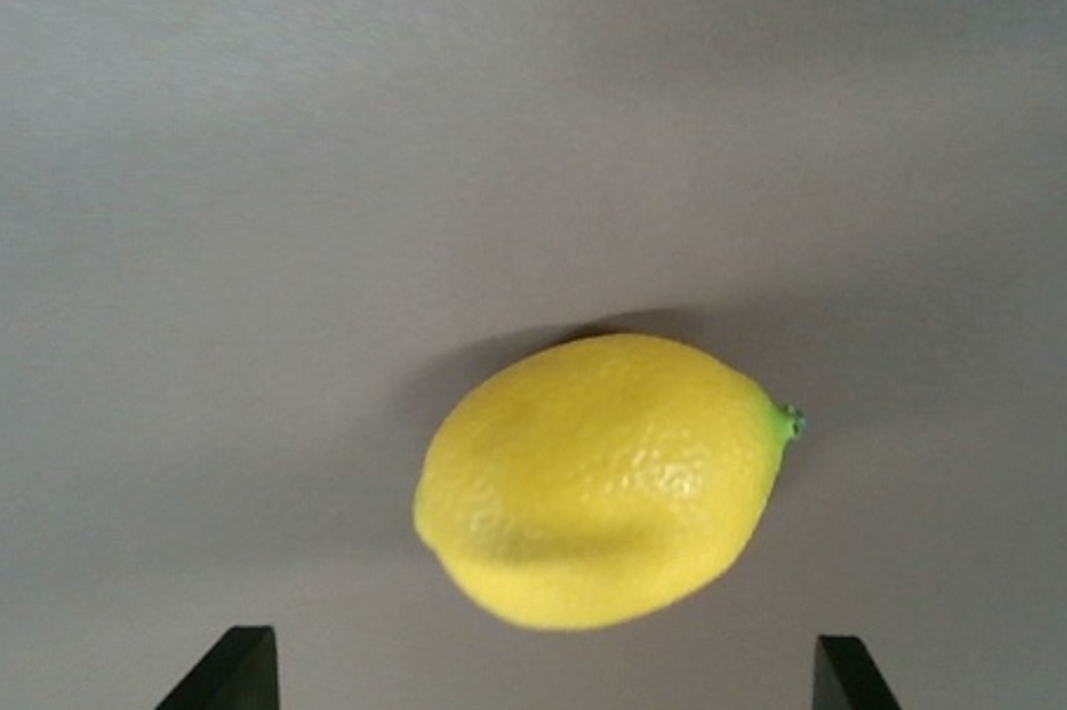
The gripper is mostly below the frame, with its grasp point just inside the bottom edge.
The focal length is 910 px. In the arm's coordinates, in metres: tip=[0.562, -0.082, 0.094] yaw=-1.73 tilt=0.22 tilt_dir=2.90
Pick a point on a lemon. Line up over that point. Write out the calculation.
Lemon: at (600, 480)
Spot straight below the gripper: (557, 588)
Error right in the image ≈ 0.009 m
Error up in the image ≈ 0.024 m
Image right, in the arm's axes = (cos(yaw), sin(yaw)) = (cos(-1.73), sin(-1.73)) = (-0.159, -0.987)
Image up, in the arm's axes = (-sin(yaw), cos(yaw)) = (0.987, -0.159)
Move = error right × image right + error up × image up = 0.009 × (-0.159, -0.987) + 0.024 × (0.987, -0.159) = (0.022, -0.013) m
Target = tip + move = (0.562, -0.082) + (0.022, -0.013) = (0.584, -0.095) m
Length of the move = √(0.022² + (-0.013)²) = 0.026 m
Lined up before the move (within 0.02 m)? 0.026 ≥ 0.02, so no
